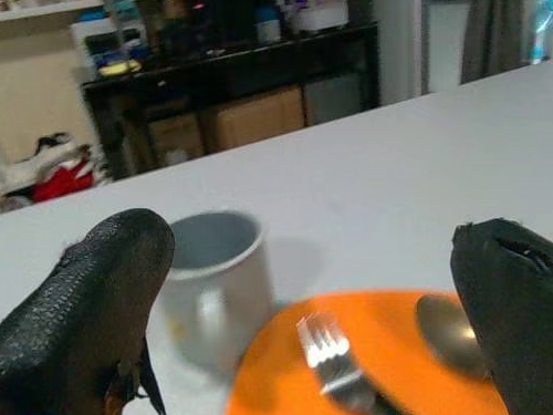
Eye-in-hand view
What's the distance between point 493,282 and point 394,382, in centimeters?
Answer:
approx 19.3 cm
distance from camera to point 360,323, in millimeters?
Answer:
It's 294 mm away.
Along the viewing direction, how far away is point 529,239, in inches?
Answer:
That's 3.2 in.
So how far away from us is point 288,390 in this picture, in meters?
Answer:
The camera is 0.258 m from point 288,390.
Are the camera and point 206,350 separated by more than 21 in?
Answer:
No.
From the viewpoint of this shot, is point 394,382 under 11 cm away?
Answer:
No.
